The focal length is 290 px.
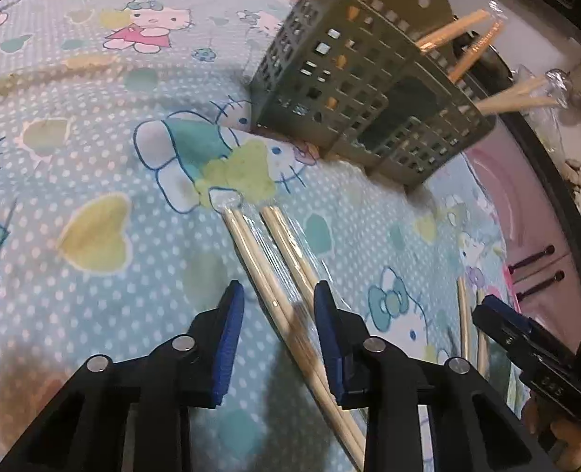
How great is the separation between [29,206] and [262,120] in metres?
0.146

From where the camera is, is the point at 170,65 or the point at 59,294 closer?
the point at 59,294

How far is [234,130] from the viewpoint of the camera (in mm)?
159

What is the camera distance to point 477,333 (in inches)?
9.21

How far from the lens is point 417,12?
0.164m

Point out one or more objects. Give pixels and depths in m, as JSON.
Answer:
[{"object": "blue dotted cartoon cloth", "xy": [67, 121], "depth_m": 0.103}, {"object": "grey-green perforated utensil holder", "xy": [350, 79], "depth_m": 0.155}]

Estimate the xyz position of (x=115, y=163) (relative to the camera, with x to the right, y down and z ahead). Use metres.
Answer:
(-0.081, -0.033, 0.112)

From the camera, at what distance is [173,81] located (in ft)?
0.510

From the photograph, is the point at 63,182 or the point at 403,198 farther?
the point at 403,198

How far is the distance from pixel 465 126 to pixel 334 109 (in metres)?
0.117

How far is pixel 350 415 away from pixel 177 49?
10.45 inches

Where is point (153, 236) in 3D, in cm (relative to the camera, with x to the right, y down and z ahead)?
(-5.7, 0.1, 11.1)

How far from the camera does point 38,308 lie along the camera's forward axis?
70 mm

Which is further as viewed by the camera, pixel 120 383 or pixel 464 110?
pixel 464 110

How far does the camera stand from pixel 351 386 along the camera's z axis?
2.74 inches

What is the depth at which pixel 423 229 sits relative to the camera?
242 millimetres

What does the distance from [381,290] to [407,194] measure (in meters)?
0.121

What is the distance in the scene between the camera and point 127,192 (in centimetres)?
11.1
